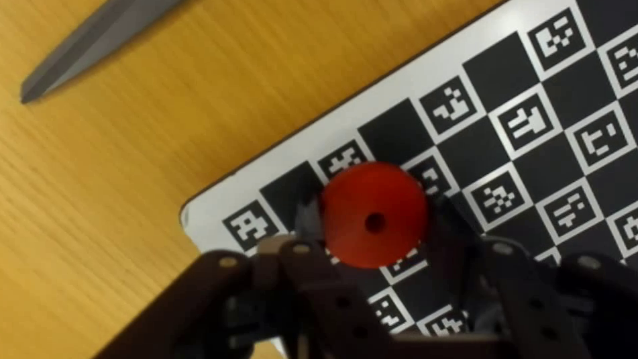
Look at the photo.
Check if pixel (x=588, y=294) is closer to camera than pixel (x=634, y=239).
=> yes
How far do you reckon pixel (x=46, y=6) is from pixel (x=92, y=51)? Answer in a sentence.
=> A string stretched from pixel (x=46, y=6) to pixel (x=92, y=51) would measure 0.9 inches.
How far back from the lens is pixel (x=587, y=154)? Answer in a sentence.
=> The z-distance from the camera to pixel (x=587, y=154) is 7.0 inches.
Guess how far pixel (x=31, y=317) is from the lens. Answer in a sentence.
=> In camera coordinates, pixel (x=31, y=317) has a depth of 7.9 inches.
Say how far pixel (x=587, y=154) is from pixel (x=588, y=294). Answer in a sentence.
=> distance from pixel (x=587, y=154) to pixel (x=588, y=294) is roughly 2.9 inches
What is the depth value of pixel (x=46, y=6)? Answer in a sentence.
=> The distance between the lens and pixel (x=46, y=6) is 6.1 inches.
